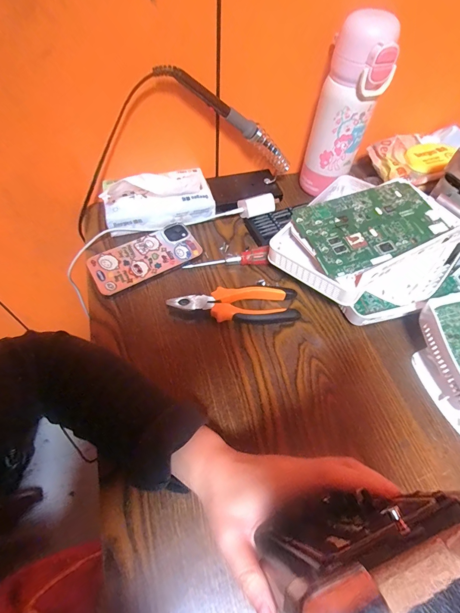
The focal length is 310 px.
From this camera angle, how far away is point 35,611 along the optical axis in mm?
355

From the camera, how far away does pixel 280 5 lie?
1.305 feet

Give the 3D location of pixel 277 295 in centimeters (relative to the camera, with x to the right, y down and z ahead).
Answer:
(6.0, -1.4, 39.6)

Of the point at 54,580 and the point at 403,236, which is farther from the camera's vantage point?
the point at 54,580

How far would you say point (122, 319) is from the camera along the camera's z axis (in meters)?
0.391

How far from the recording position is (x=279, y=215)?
0.472 m

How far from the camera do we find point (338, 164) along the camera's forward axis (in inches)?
17.88

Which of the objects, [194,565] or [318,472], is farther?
[194,565]

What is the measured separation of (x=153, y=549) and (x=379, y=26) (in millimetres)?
559

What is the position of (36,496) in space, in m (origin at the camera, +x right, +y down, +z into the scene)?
(-0.545, 0.535, 0.880)

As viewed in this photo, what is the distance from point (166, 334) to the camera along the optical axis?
0.376 m

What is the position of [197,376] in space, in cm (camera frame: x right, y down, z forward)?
(-3.6, 7.8, 34.8)

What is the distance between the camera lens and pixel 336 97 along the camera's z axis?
0.394 meters

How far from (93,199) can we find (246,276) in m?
0.258

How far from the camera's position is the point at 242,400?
335 millimetres

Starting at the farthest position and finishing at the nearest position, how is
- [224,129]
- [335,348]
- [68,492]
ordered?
[68,492], [224,129], [335,348]

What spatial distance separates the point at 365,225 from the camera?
0.369 m

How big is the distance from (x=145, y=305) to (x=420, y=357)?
33.6cm

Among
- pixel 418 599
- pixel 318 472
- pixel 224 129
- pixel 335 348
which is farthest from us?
pixel 224 129

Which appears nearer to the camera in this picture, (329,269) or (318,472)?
(318,472)

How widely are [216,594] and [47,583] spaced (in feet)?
0.935

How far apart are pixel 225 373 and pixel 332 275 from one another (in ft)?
0.526

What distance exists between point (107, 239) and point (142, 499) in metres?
0.338
